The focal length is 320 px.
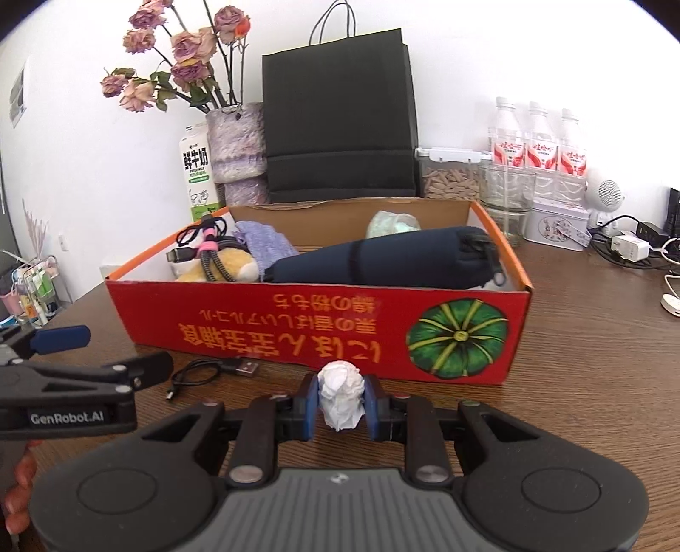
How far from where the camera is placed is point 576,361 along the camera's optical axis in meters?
0.19

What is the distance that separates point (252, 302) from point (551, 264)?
1.198ft

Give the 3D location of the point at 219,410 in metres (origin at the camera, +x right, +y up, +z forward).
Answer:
(-0.035, -0.030, 0.082)

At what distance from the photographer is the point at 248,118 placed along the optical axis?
48.3cm

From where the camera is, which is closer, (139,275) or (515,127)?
(139,275)

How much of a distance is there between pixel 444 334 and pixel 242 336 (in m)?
0.13

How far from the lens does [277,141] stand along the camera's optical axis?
0.48 m

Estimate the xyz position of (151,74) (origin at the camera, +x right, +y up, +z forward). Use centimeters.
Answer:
(-38.1, 46.9, 41.8)

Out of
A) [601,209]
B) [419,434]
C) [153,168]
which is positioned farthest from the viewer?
[153,168]

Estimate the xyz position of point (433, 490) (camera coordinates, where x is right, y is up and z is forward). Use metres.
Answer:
(0.018, -0.036, 0.052)

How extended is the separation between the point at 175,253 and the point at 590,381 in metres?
0.34

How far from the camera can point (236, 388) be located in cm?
20.8

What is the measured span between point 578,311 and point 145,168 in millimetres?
1025

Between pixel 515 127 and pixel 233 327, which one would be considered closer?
pixel 233 327

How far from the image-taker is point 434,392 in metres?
0.19

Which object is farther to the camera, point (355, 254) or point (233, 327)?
point (233, 327)

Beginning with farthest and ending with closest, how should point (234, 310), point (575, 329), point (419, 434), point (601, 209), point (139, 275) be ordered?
point (601, 209), point (139, 275), point (575, 329), point (234, 310), point (419, 434)

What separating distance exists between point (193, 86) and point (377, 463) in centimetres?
67.0

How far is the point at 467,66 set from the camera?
40.4 cm

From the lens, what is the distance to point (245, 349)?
0.718 ft

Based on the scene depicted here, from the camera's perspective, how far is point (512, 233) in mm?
393

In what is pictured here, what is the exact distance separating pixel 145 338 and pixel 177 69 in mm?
441

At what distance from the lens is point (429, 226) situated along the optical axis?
365mm
